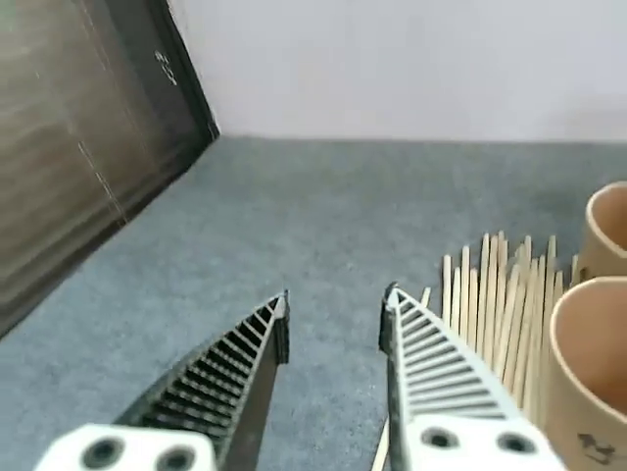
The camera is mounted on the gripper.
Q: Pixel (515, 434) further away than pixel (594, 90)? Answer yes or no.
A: no
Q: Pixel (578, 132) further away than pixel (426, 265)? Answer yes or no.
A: yes
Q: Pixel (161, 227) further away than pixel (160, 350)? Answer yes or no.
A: yes
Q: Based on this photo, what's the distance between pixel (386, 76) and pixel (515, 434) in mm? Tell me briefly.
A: Estimated: 475 mm.
